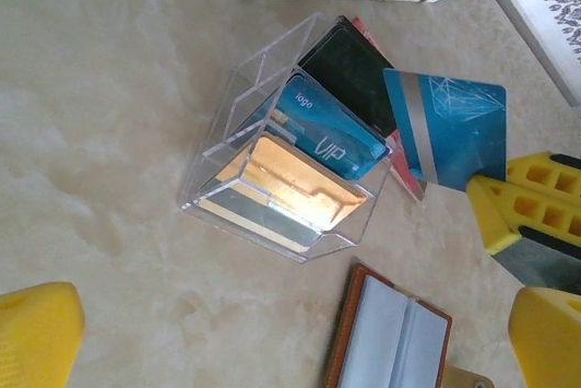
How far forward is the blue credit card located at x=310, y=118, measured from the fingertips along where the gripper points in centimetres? ~15.6 cm
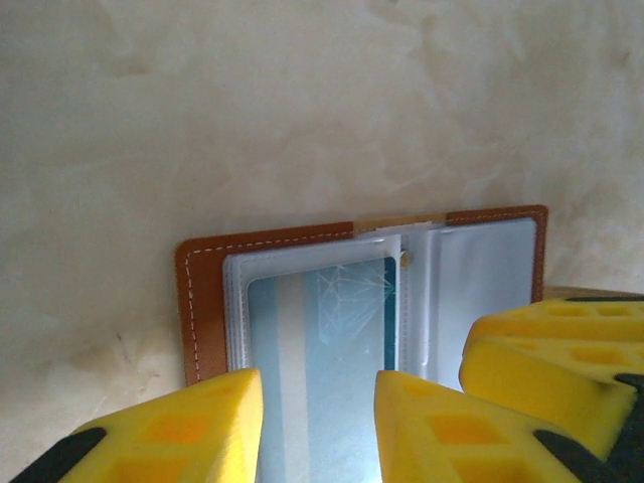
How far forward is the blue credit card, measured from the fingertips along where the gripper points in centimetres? ~3.1 cm
